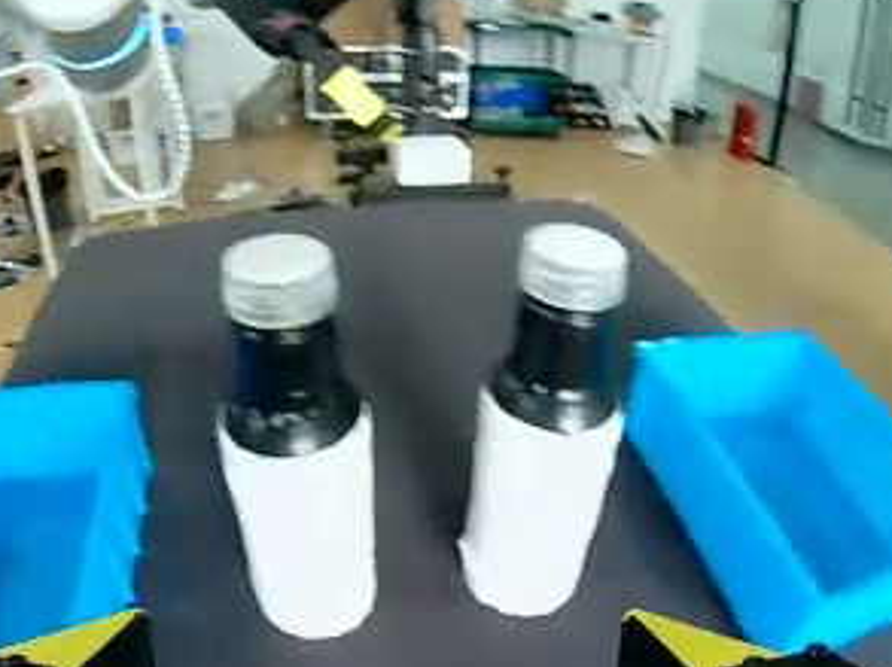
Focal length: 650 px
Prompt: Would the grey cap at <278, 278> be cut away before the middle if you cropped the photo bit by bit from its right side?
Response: no

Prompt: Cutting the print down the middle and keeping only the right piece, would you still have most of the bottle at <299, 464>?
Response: no

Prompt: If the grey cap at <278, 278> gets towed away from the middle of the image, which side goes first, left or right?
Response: left

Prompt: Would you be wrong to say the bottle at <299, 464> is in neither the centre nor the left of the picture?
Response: yes

